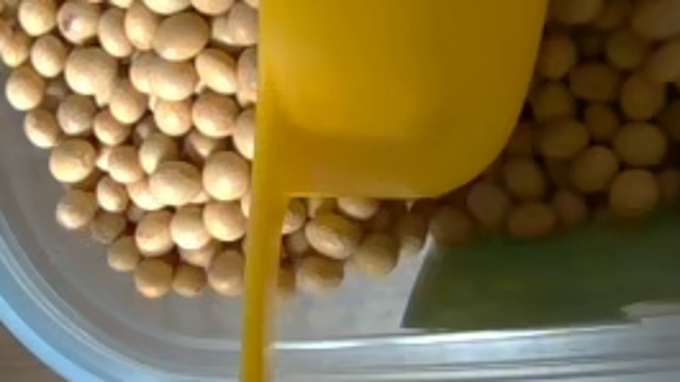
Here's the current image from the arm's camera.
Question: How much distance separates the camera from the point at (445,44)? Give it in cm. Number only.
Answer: 8.3

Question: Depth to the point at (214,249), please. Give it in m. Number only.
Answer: 0.126

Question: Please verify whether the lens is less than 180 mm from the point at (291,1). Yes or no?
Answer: Yes.

